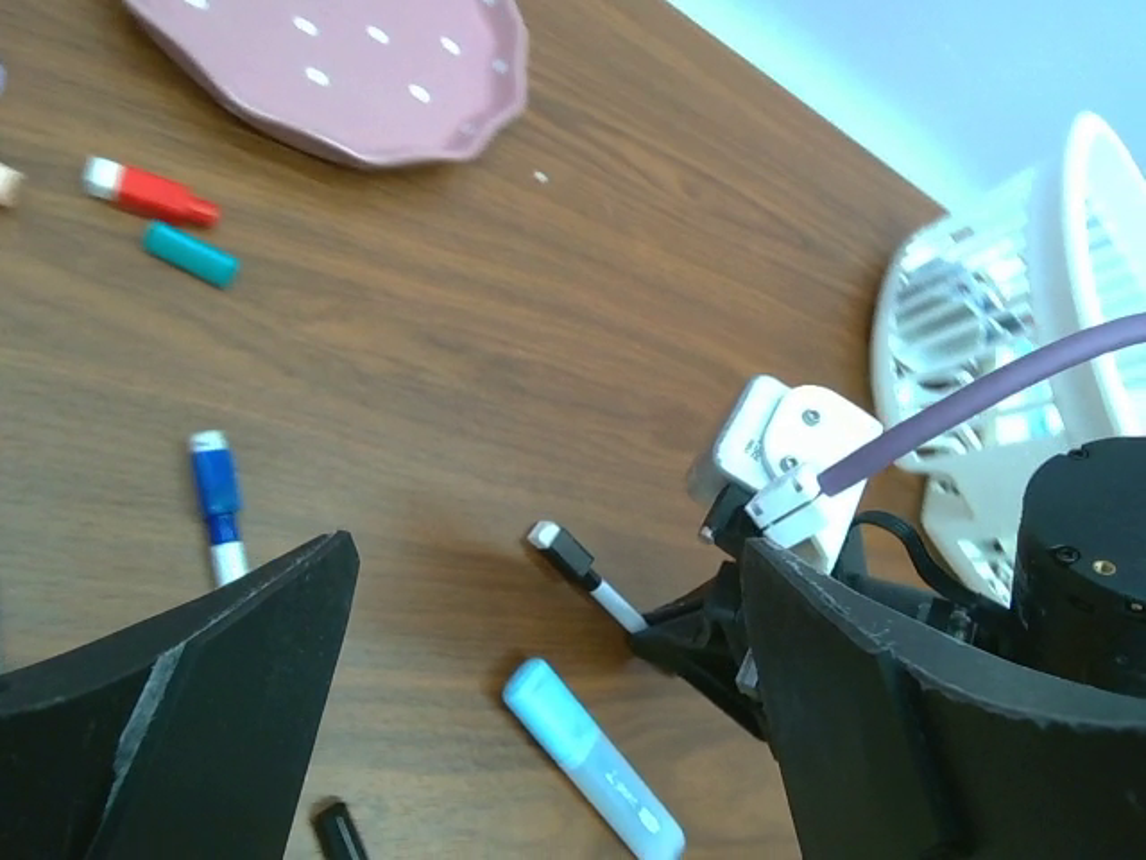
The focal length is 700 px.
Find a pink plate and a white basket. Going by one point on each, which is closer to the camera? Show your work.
Pink plate: pixel (341, 72), depth ≈ 31.5 cm
White basket: pixel (1057, 255), depth ≈ 41.3 cm
Depths: 31.5 < 41.3
Closer: pink plate
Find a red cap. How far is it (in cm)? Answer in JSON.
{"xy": [158, 194], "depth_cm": 25.4}
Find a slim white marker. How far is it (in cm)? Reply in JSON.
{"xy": [613, 602], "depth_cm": 33.0}
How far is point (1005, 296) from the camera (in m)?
0.51
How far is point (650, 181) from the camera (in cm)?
44.2
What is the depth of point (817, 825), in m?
0.10
